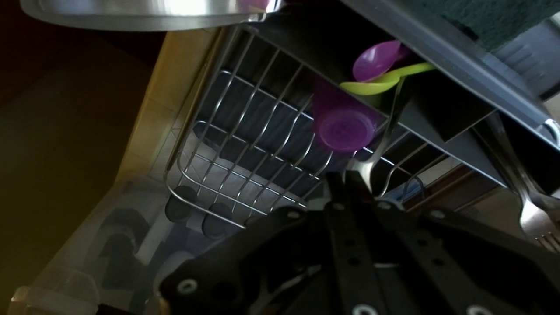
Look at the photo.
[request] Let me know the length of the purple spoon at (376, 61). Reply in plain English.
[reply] Judging from the image, the purple spoon at (376, 61) is about 3.6 centimetres long.
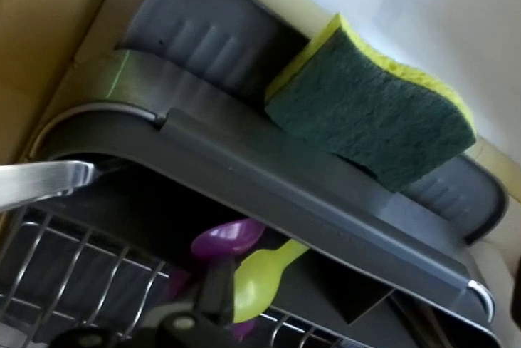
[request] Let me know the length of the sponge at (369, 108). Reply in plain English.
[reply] Judging from the image, the sponge at (369, 108) is about 11.6 centimetres long.
